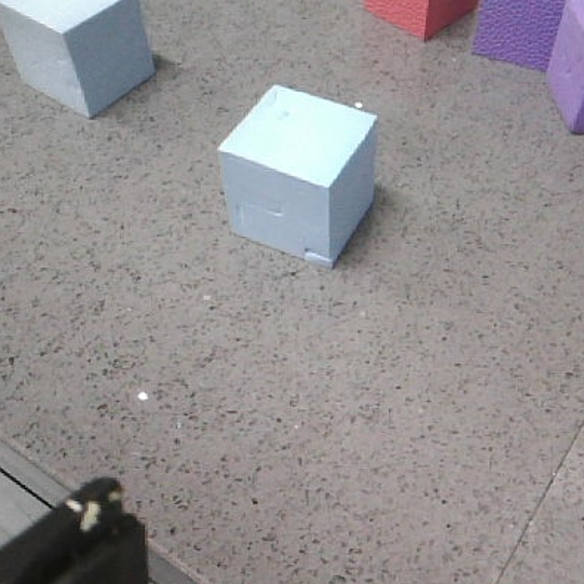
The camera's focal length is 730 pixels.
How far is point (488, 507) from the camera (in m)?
0.315
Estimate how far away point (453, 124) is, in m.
0.468
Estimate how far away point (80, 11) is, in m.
0.422
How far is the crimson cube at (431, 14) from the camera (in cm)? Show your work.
True span ≈ 6.7 cm
Edge pixels: (374, 14), (466, 14)
Apparent span = 466 - 374 = 92 px
Distance = focal length · true span / apparent span = 730 · 6.7 / 92 = 53.2 cm
